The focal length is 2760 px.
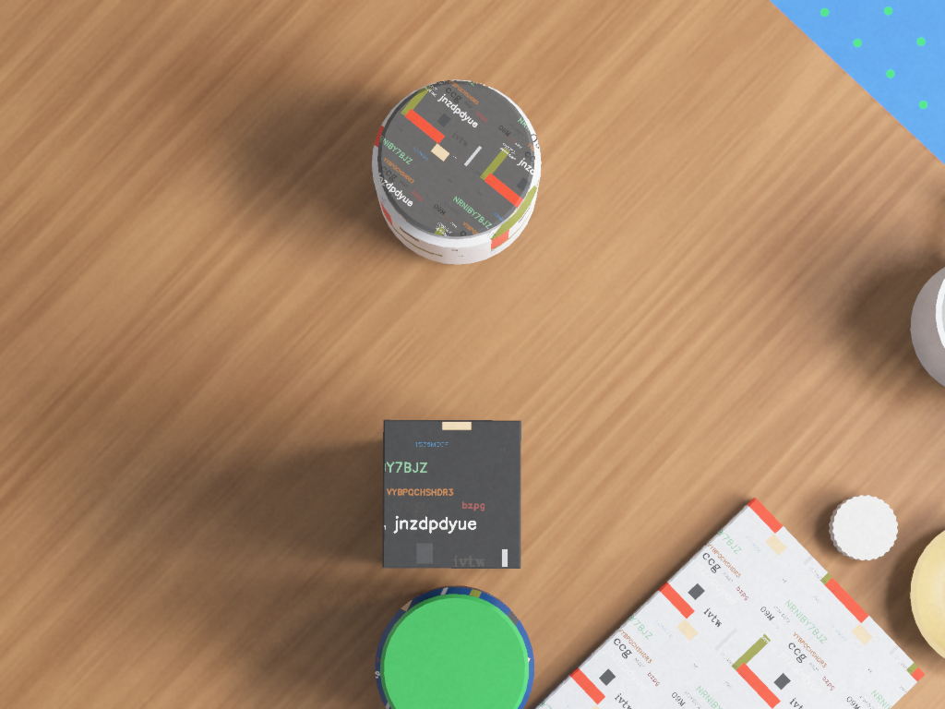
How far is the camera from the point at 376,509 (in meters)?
1.481

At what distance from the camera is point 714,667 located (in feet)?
4.801

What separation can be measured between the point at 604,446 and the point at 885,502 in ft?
0.504

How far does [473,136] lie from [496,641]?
253 mm

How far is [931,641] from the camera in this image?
4.769ft

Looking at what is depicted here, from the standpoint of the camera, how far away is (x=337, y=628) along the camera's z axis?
1.477m

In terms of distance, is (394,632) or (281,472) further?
(281,472)

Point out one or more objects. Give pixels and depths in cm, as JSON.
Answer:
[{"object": "box", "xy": [451, 494], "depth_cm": 128.5}]

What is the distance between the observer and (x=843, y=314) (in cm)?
148.9

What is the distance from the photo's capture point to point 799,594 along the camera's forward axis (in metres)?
1.466

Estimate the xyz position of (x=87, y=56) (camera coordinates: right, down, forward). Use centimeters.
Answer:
(-20.9, -16.2, 149.9)

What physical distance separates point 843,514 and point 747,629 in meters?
0.079

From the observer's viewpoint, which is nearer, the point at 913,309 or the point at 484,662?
the point at 484,662

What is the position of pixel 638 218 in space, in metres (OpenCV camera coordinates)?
(0.090, -0.074, 1.493)

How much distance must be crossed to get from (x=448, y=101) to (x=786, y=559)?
0.307 metres

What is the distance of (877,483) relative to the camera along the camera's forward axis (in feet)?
4.864

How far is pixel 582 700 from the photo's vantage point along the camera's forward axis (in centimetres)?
146.2

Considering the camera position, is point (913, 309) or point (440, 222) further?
point (913, 309)
